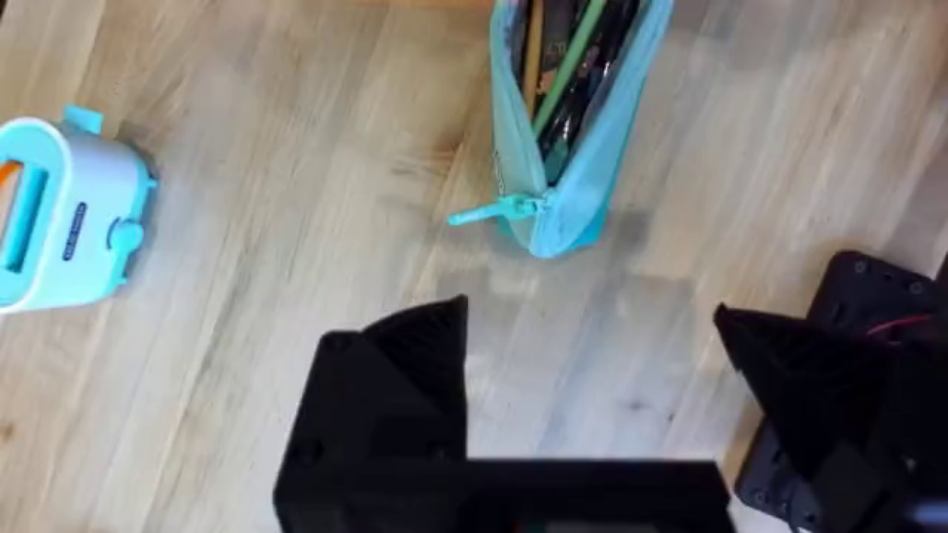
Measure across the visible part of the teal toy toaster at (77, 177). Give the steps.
Real size ≈ 15.0 cm
Endpoints: (77, 108), (77, 304)
Size in the image = 304 − 108 = 196 px
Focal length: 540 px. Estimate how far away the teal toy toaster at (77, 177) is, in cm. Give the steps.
Distance = focal length × real size / size in the image = 540 × 15.0 / 196 = 41.3 cm
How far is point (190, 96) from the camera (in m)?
0.44
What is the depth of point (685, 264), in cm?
40.6
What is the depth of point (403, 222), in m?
0.43
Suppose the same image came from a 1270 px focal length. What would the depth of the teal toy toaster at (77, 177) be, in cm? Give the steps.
Distance = focal length × real size / size in the image = 1270 × 15.0 / 196 = 97.2 cm
